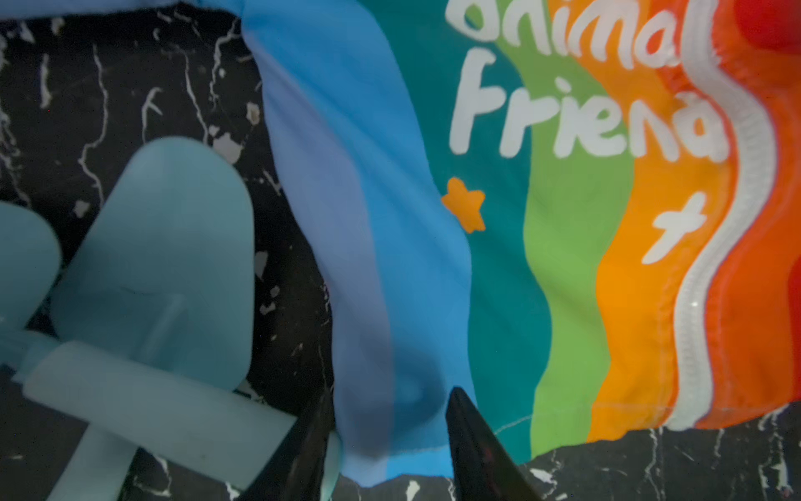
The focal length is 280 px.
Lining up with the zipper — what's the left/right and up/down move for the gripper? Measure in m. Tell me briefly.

You'd go 0.132 m to the right and 0.002 m up.

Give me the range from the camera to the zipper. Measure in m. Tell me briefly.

Around 0.126 m.

